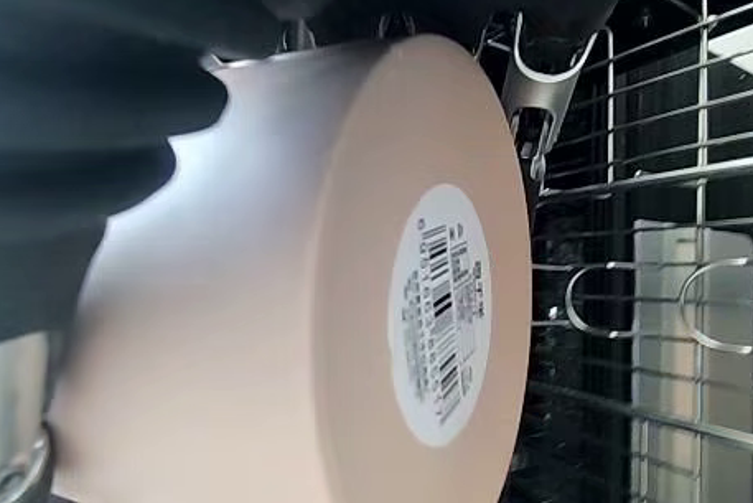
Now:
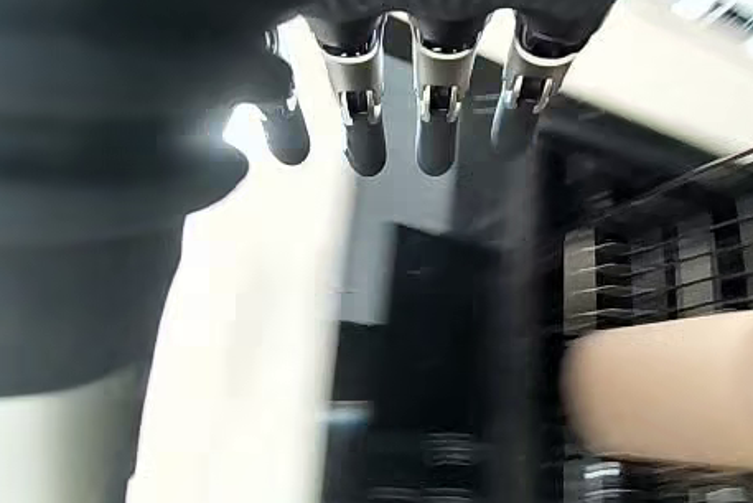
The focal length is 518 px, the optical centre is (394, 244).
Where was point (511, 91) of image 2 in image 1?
moved
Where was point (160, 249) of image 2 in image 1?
on the gripper
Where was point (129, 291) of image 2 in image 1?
on the gripper
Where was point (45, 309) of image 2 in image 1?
on the gripper
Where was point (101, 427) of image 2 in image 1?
on the gripper
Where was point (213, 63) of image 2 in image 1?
on the gripper
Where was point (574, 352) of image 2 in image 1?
hidden
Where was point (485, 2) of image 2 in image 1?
on the gripper
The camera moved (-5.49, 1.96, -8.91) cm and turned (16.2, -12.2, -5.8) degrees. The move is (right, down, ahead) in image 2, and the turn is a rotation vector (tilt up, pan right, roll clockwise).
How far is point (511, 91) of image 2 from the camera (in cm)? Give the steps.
In image 1: it moved, so can't triangulate
Estimated depth ≈ 13.2 cm
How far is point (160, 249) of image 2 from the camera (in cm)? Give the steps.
In image 1: it moves with the camera, so can't triangulate
Estimated depth ≈ 7.0 cm
